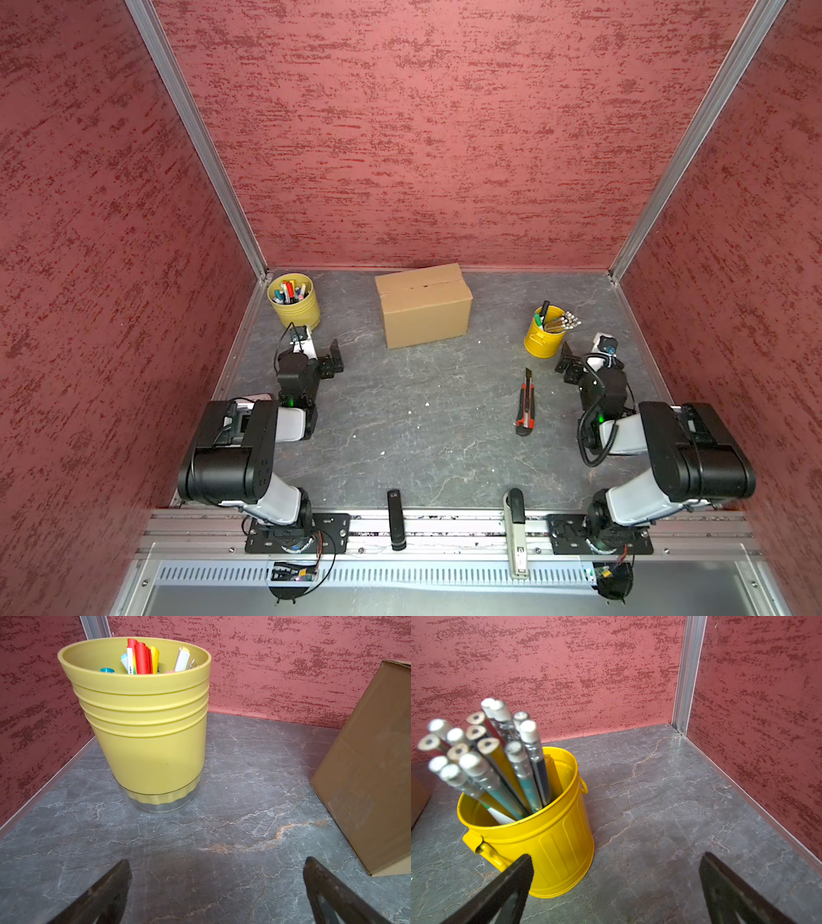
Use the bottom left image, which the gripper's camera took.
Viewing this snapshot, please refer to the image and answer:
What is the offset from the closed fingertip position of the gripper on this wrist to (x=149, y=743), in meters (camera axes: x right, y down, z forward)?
(-0.051, -0.071, 0.050)

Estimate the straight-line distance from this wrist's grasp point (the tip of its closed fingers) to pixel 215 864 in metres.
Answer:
0.100

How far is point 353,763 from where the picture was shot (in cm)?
19.1

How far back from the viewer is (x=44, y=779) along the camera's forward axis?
31.4cm

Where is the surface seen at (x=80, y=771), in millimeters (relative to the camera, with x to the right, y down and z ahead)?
(-185, 2, 271)

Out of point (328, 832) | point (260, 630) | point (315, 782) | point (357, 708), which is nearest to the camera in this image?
point (357, 708)

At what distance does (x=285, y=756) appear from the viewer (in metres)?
0.311

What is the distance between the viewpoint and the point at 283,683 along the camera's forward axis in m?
0.375

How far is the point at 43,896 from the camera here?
0.166m

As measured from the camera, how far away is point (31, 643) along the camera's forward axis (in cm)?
26.7

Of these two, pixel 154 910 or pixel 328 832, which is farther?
pixel 328 832

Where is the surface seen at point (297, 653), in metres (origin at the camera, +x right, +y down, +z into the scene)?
(0.185, -0.219, 0.335)

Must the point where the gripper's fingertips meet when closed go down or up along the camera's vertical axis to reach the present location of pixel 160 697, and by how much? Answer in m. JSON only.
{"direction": "up", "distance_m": 0.097}

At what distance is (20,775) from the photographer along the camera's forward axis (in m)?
0.277

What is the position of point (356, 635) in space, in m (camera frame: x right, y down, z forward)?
(0.279, -0.233, 0.299)

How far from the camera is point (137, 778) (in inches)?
6.79

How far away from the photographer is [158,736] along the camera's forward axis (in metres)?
0.142

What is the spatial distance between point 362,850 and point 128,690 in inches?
10.66

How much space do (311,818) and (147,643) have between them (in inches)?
11.04

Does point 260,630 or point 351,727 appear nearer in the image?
point 351,727

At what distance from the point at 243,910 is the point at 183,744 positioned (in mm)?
152

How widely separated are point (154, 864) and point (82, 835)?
89 mm

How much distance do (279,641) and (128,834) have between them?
15.83 inches

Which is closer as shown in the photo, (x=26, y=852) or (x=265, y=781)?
(x=26, y=852)

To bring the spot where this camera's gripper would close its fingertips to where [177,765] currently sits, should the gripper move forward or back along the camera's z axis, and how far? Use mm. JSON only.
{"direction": "forward", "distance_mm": 77}

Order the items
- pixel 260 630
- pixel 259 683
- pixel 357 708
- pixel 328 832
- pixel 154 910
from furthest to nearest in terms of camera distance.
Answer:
pixel 259 683, pixel 260 630, pixel 328 832, pixel 357 708, pixel 154 910

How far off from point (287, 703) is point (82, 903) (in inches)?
18.07
